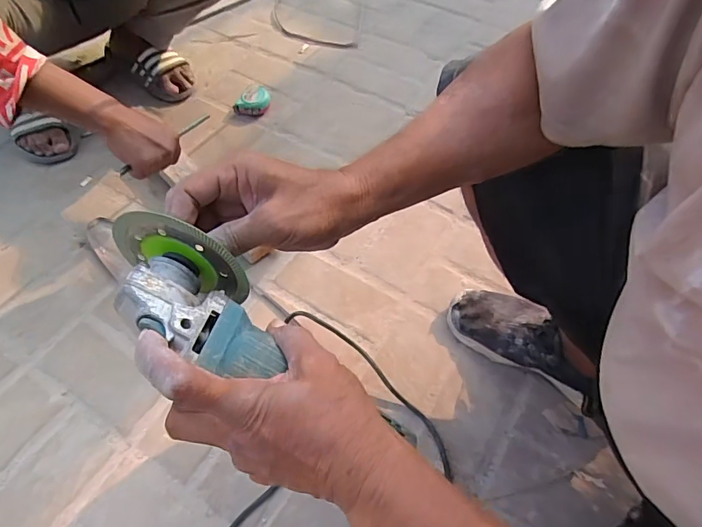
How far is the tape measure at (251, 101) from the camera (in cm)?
101.7
